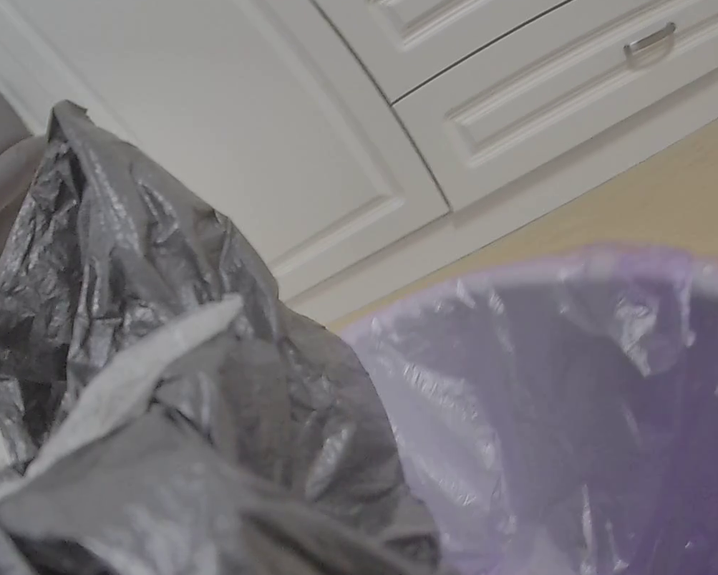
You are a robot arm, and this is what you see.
**How far does the point at <418, 166> lie from the point of view of this shot?**
I'd say 53.9 cm.

**If you stretched a string from the point at <485, 292> straight to the point at <441, 180>, how long would it be?**
Looks like 45.0 cm.

**need distance the point at <25, 68> to the point at <229, 119>**
Around 37.9 cm.

**Estimate the distance that separates the point at <351, 127> and the point at <377, 149>.**
Just about 4.8 cm.

**Please verify whether the lens is less than 20 cm from the point at <229, 119>. Yes or no?**
no

**Which object has the greater depth, the point at <485, 292> or the point at <25, 68>?**
The point at <25, 68> lies farther out.

**I'd like the distance from the camera to the point at <351, 127>.**
Somewhere near 51.0 cm.

**depth from camera for the point at <377, 149>**
About 52.7 cm from the camera.

